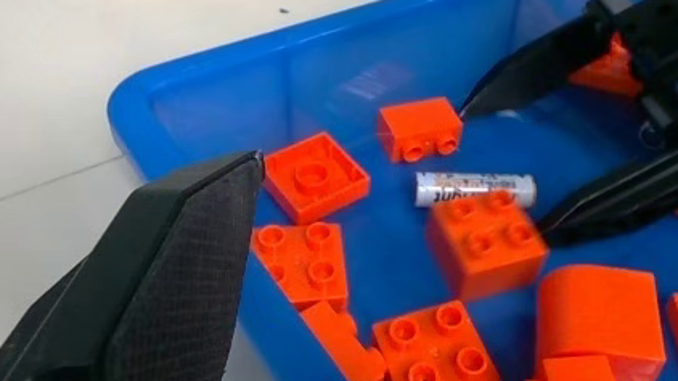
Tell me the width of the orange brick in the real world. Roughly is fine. Something like 33 mm.
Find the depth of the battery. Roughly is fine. Around 231 mm.
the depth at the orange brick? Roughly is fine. 206 mm, roughly.
